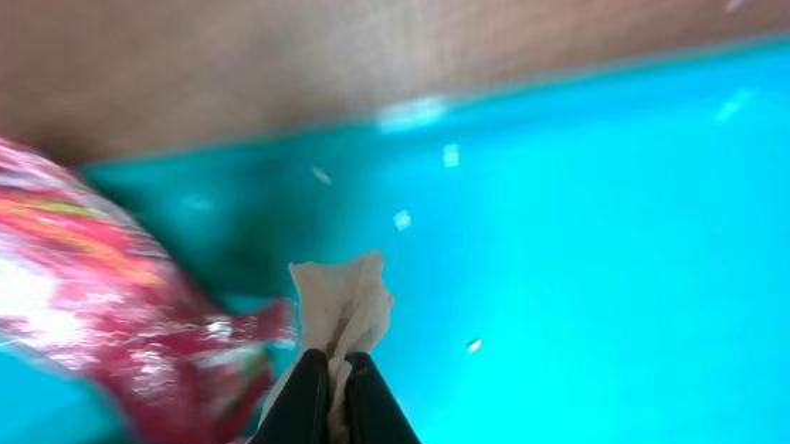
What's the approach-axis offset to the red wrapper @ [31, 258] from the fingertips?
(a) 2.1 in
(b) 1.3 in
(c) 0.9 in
a
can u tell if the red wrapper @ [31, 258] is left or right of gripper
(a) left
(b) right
a
